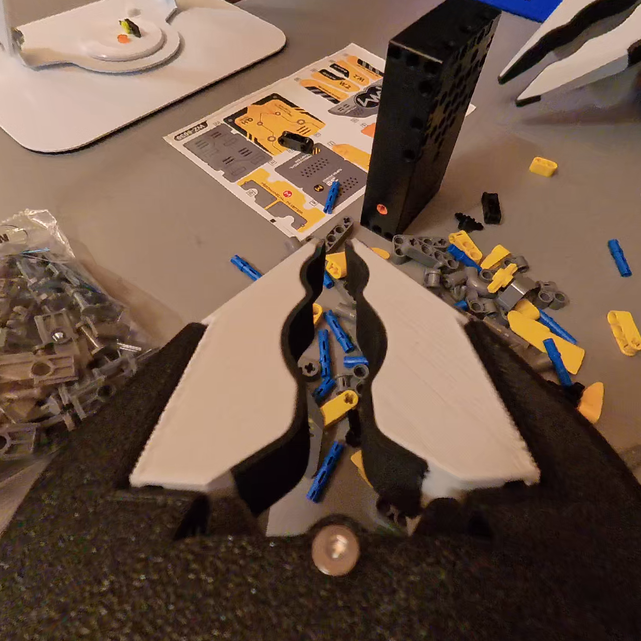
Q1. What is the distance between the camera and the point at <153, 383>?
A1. 8.3 centimeters

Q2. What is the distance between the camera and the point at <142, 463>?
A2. 6.9 centimeters

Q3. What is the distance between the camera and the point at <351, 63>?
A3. 32.8 centimeters

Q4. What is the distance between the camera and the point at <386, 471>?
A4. 7.5 centimeters

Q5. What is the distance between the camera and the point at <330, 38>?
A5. 34.6 centimeters

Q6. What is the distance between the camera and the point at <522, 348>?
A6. 19.4 centimeters

